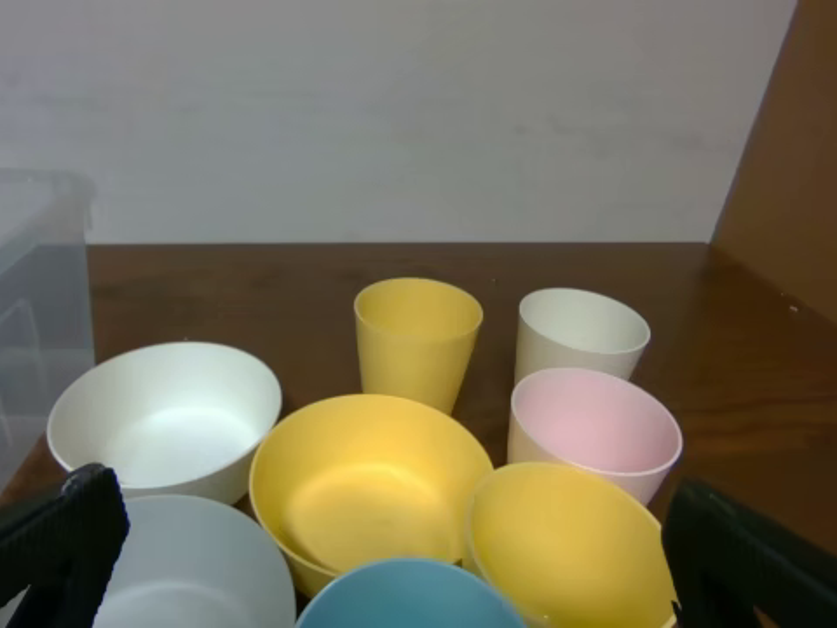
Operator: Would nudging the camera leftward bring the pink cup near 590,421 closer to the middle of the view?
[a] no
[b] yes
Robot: a
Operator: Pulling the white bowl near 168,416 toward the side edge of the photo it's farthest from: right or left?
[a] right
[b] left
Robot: a
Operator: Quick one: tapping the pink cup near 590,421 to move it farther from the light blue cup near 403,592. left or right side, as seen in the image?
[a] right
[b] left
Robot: b
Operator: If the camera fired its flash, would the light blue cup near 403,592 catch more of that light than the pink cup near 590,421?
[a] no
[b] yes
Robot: b
